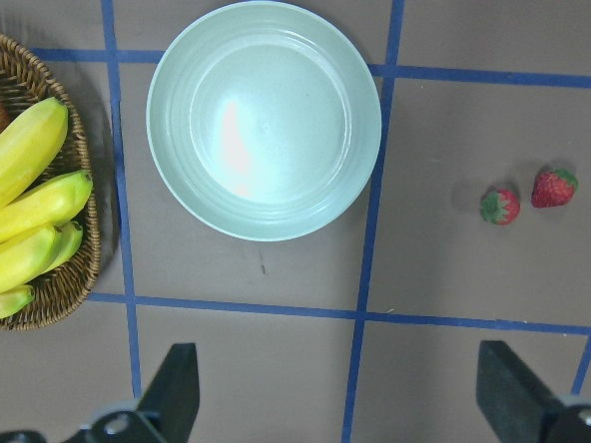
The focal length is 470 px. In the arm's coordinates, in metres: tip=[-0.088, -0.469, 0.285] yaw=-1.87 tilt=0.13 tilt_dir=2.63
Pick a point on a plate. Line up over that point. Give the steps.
Plate: pixel (266, 117)
Where the gripper would land: (330, 181)
Gap right in the image ≈ -0.055 m
Gap up in the image ≈ 0.055 m
Image right, in the arm's axes = (cos(yaw), sin(yaw)) = (cos(-1.87), sin(-1.87)) = (-0.295, -0.956)
Image up, in the arm's axes = (-sin(yaw), cos(yaw)) = (0.956, -0.295)
Move = gap right · image right + gap up · image up = -0.055 · (-0.295, -0.956) + 0.055 · (0.956, -0.295) = (0.069, 0.036) m
Target = tip + move = (-0.088, -0.469) + (0.069, 0.036) = (-0.019, -0.433) m
Distance to move = √(0.069² + 0.036²) = 0.078 m
Lined up already (within 0.02 m)? 0.078 ≥ 0.02, so no
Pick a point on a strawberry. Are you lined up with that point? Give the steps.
Strawberry: pixel (556, 185)
Where the gripper would land: (330, 181)
Gap right in the image ≈ 0.190 m
Gap up in the image ≈ -0.003 m
Image right, in the arm's axes = (cos(yaw), sin(yaw)) = (cos(-1.87), sin(-1.87)) = (-0.295, -0.956)
Image up, in the arm's axes = (-sin(yaw), cos(yaw)) = (0.956, -0.295)
Move = gap right · image right + gap up · image up = 0.190 · (-0.295, -0.956) + (-0.003) · (0.956, -0.295) = (-0.059, -0.181) m
Target = tip + move = (-0.088, -0.469) + (-0.059, -0.181) = (-0.147, -0.650) m
Distance to move = √((-0.059)² + (-0.181)²) = 0.190 m
Lined up (within 0.02 m)? 0.190 ≥ 0.02, so no
